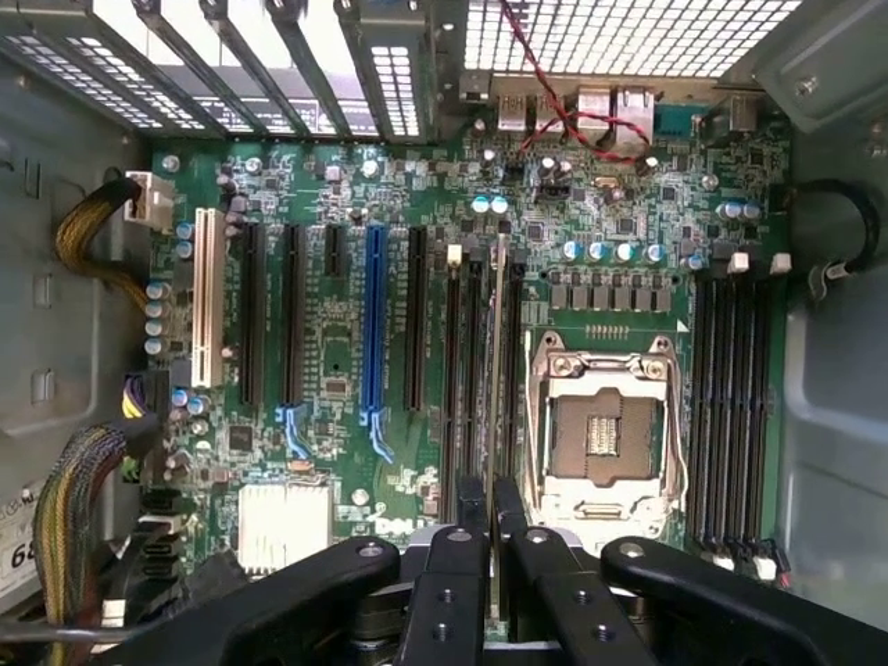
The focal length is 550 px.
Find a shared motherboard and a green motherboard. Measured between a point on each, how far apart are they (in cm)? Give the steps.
Shared motherboard: at (383, 322), depth ≈ 27.1 cm
Green motherboard: at (655, 222), depth ≈ 27.2 cm
Gap in the image plane ≈ 14.5 cm
Depth gap = 27.2 − 27.1 = 0.1 cm
Distance = √(gap in the image plane² + depth gap²) = √(14.5² + 0.1²) = 14.5 cm
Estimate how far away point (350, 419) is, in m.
0.27
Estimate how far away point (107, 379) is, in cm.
25.2
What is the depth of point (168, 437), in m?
0.27
